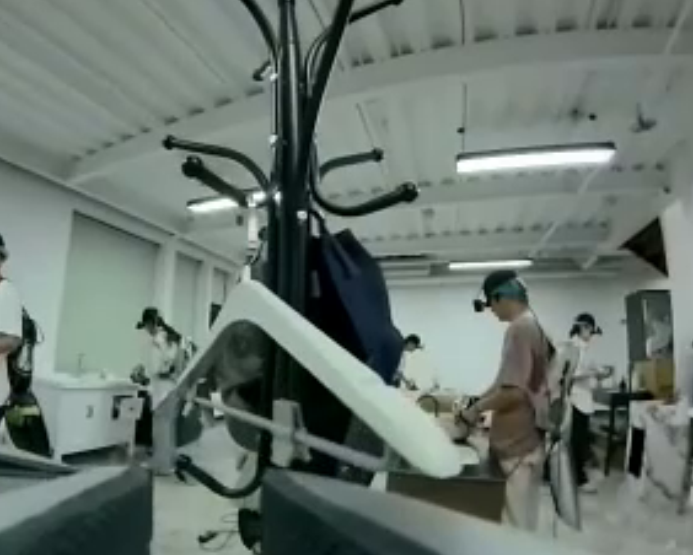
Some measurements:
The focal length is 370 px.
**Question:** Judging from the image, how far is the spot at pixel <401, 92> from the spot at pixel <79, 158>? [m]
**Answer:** That's roughly 2.85 m.

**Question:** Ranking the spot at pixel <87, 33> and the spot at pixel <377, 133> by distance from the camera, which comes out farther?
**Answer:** The spot at pixel <377, 133>, I'd say.

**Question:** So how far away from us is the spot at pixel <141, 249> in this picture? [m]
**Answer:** Maybe 3.91 m.

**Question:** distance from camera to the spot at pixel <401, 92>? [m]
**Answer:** That's 2.19 m.

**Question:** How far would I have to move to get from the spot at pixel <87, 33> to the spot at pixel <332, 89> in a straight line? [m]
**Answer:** About 1.51 m, straight-line.

